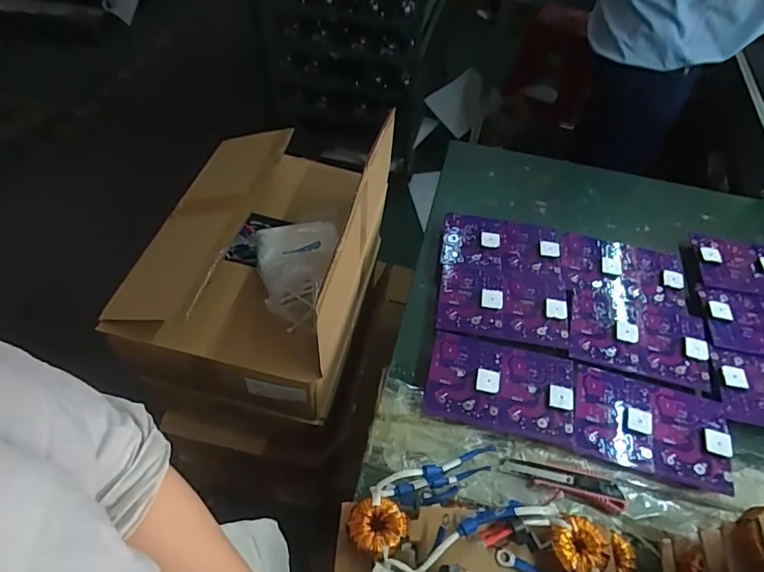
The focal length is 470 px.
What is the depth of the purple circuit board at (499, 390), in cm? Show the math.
Edge pixels: (427, 378), (573, 412)
Real span ~ 20.8 cm
Apparent span = sqrt((573 - 427)**2 + (412 - 378)**2) = 150 px
Distance from the camera = focal length * real span / apparent span = 470 * 20.8 / 150 = 65.2 cm
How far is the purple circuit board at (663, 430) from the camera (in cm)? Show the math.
Edge pixels: (573, 409), (733, 452)
Real span ~ 22.0 cm
Apparent span = sqrt((733 - 573)**2 + (452 - 409)**2) = 166 px
Distance from the camera = focal length * real span / apparent span = 470 * 22.0 / 166 = 62.3 cm
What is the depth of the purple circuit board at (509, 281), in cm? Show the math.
Edge pixels: (500, 220), (500, 339)
Real span ~ 19.6 cm
Apparent span = 339 - 220 = 119 px
Distance from the camera = focal length * real span / apparent span = 470 * 19.6 / 119 = 77.4 cm
